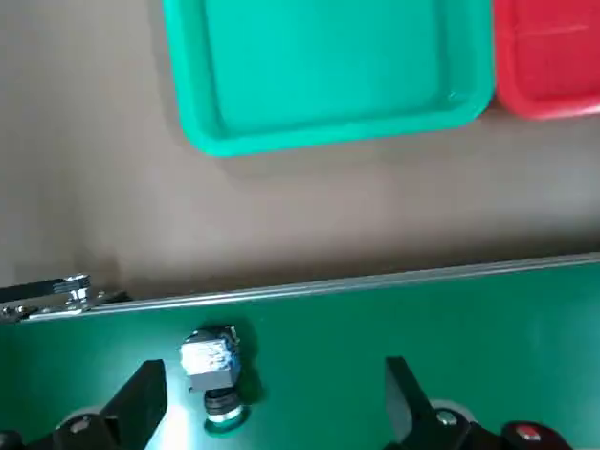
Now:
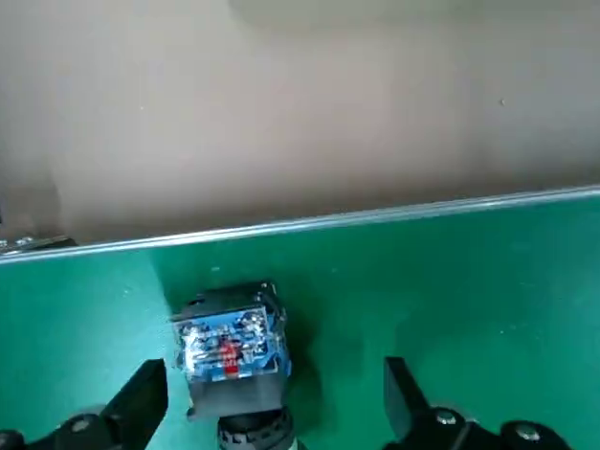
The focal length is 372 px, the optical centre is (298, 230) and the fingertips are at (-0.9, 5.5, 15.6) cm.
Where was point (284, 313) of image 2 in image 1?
[238, 342]
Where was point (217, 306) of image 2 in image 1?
[203, 339]
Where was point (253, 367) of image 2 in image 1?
[218, 367]
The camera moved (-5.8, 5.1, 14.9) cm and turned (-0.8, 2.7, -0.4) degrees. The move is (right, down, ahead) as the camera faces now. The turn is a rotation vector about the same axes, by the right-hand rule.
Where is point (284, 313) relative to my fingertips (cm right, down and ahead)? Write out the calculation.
Same point in image 1: (238, 342)
Lens distortion: small
Without the rotation = (238, 342) rotated by (0.8, -2.7, 0.4) degrees = (219, 337)
Shift in x = 219 − 284 = -65 px
Pixels from centre = 219 − 298 = -79 px
Depth = (focal length × move right − pixels from centre × move ahead) ÷ shift = (372 × (-5.8) − (-79) × 14.9) ÷ (-65) = (-2157.6 − (-1177.1)) ÷ (-65) = -980.5 ÷ (-65) = 15.1 cm
Right of the camera = (x − centre x) × depth ÷ focal length = (284 − 298) × 15.1 ÷ 372 = -0.6 cm
Down from the camera = (y − centre y) × depth ÷ focal length = (313 − 230) × 15.1 ÷ 372 = 3.4 cm
Offset = (right, down, depth) − fingertips = (-0.6, 3.4, 15.1) − (-0.9, 5.5, 15.6) = (0.3, -2.1, -0.5) cm
Between the fingers? no
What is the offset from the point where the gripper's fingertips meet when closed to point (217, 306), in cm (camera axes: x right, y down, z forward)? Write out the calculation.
Same point in image 1: (203, 339)
Lens distortion: small, but there's too little parallax to triangulate reliably
Depth ≈ 13.7 cm
Right of the camera = (x − centre x) × depth ÷ focal length = (217 − 298) × 13.7 ÷ 372 = -3.0 cm
Down from the camera = (y − centre y) × depth ÷ focal length = (306 − 230) × 13.7 ÷ 372 = 2.8 cm
Offset = (right, down, depth) − fingertips = (-3.0, 2.8, 13.7) − (-0.9, 5.5, 15.6) = (-2.1, -2.7, -1.9) cm
Between the fingers? no
